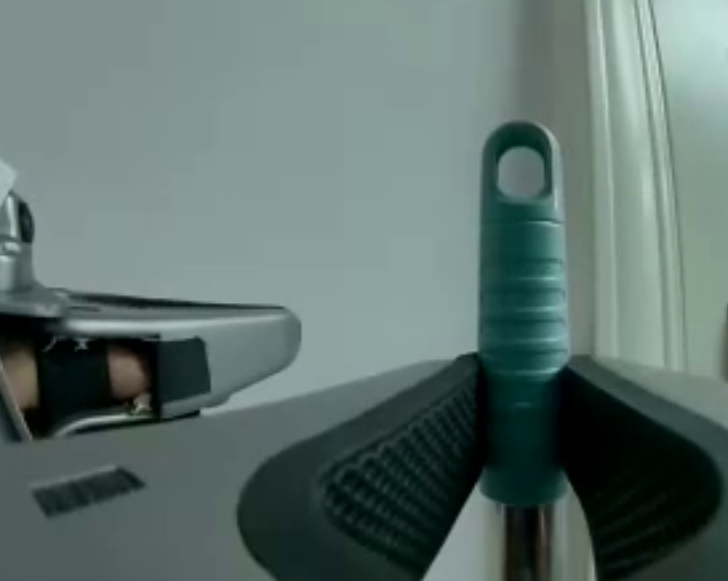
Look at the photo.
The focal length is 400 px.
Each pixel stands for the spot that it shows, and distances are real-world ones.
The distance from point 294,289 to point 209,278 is 0.050 meters.
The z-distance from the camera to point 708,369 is 0.260 meters.
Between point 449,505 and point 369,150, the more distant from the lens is point 369,150.
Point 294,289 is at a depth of 0.255 meters.
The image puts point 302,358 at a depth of 0.255 meters.
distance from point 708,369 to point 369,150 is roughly 0.317 meters
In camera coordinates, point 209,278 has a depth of 0.254 meters.
